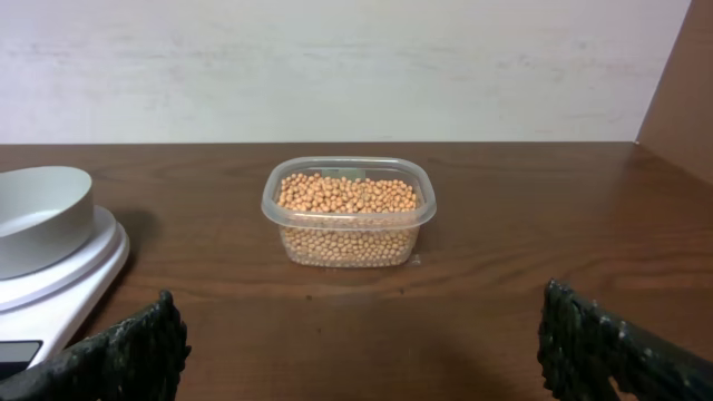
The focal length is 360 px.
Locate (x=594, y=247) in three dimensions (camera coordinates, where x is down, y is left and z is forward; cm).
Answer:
(5.2, -25.8, 38.3)

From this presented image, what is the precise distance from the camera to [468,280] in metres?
0.341

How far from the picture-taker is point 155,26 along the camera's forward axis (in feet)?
1.626

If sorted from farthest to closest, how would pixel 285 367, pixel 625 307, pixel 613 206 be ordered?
pixel 613 206 → pixel 625 307 → pixel 285 367

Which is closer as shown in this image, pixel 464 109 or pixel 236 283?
pixel 236 283

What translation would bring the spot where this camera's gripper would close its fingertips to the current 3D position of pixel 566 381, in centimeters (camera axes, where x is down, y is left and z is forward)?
(0.6, -4.7, -1.6)

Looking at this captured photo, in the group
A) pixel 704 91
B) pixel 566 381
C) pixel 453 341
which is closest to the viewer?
pixel 566 381

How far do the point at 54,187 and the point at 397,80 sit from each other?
44.8 centimetres

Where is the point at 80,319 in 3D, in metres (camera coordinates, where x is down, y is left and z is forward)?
(0.092, 0.209, 0.275)

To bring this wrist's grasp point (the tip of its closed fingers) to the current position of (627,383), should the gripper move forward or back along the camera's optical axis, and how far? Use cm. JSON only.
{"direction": "back", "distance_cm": 3.3}

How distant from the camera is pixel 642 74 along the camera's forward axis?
58.2 cm

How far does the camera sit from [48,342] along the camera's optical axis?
0.249 metres

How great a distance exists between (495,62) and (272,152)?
374 mm

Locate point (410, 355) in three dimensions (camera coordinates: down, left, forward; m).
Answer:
(0.118, -0.043, 0.271)

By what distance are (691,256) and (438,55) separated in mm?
396

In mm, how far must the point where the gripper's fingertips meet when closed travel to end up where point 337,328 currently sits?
209

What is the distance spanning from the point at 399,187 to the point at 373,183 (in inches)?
1.10

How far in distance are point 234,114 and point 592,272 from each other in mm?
517

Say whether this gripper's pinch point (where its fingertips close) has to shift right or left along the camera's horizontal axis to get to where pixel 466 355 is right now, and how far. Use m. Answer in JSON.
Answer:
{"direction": "right", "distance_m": 0.085}

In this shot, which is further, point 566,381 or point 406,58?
point 406,58

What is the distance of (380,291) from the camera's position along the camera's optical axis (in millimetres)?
326

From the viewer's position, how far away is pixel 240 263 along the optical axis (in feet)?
1.159

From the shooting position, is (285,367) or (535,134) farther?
(535,134)

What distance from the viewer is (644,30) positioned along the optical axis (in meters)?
0.548

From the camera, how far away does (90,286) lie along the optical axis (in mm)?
290

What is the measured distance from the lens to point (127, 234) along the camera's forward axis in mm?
387

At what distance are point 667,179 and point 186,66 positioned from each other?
720mm
